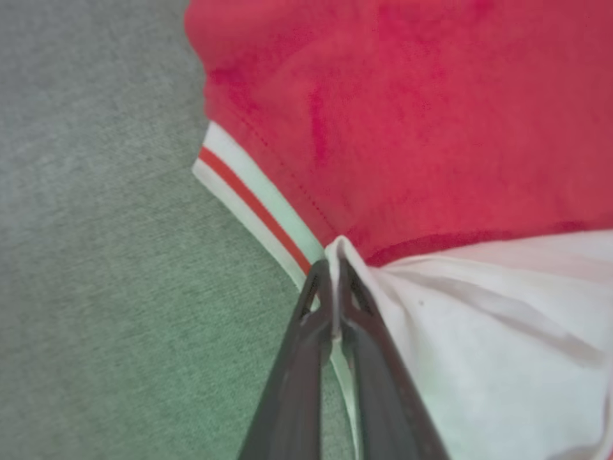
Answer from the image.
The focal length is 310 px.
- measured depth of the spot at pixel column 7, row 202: 12 cm
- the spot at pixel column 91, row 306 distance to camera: 12 cm
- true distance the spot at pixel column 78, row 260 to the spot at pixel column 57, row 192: 3 cm
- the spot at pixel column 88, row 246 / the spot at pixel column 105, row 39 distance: 8 cm
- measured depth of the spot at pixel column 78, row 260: 12 cm
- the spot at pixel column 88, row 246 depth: 12 cm
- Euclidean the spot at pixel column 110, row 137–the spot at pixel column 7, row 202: 5 cm
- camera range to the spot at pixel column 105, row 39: 12 cm
